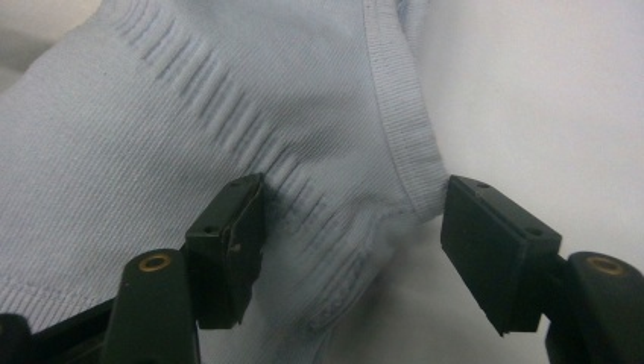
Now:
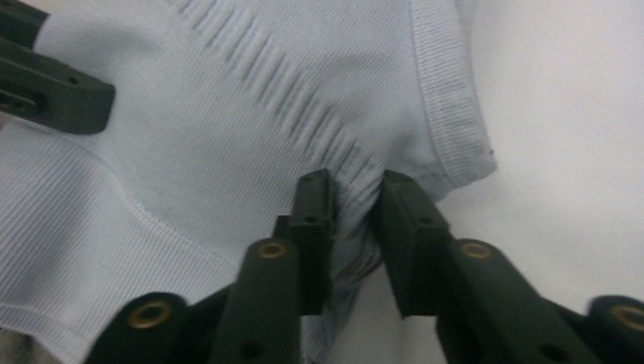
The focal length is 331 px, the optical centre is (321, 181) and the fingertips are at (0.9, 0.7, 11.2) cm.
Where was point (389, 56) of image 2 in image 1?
[351, 96]
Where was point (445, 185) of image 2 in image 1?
[413, 221]
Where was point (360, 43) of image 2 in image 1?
[322, 83]
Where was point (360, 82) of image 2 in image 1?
[321, 122]
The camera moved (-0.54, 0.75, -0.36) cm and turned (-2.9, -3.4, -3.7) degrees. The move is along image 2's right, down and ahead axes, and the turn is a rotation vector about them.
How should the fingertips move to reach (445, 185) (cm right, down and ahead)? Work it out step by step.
Same point in image 1: (413, 221)
Lens distortion: small
Corrected for the turn = (413, 221) rotated by (2.9, 3.4, 3.7) degrees = (432, 211)
Disparity in y = 211 − 185 = 26 px
Pixels from centre = 211 − 181 = 30 px
Depth = (focal length × move down − pixels from centre × move ahead) / disparity = (331 × 0.75 − 30 × (-0.36)) / 26 = (248.25 − (-10.8)) / 26 = 259.05 / 26 = 10.0 cm
Right of the camera = (x − centre x) × depth / focal length = (445 − 321) × 10.0 / 331 = 3.7 cm
Down from the camera = (y − centre y) × depth / focal length = (185 − 181) × 10.0 / 331 = 0.1 cm
Offset = (right, down, depth) − fingertips = (3.7, 0.1, 10.0) − (0.9, 0.7, 11.2) = (2.8, -0.6, -1.2) cm
If I closed now, would that point be between the fingertips? maybe
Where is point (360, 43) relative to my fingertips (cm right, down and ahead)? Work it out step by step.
Same point in image 1: (322, 83)
Lens distortion: small
Corrected for the turn = (322, 83) rotated by (2.9, 3.4, 3.7) degrees = (349, 65)
Disparity in y = 65 − 43 = 22 px
Pixels from centre = 65 − 181 = -116 px
Depth = (focal length × move down − pixels from centre × move ahead) / disparity = (331 × 0.75 − (-116) × (-0.36)) / 22 = (248.25 − 41.76) / 22 = 206.49 / 22 = 9.4 cm
Right of the camera = (x − centre x) × depth / focal length = (360 − 321) × 9.4 / 331 = 1.1 cm
Down from the camera = (y − centre y) × depth / focal length = (43 − 181) × 9.4 / 331 = -3.9 cm
Offset = (right, down, depth) − fingertips = (1.1, -3.9, 9.4) − (0.9, 0.7, 11.2) = (0.2, -4.6, -1.8) cm
If I closed now, would that point be between the fingertips? no
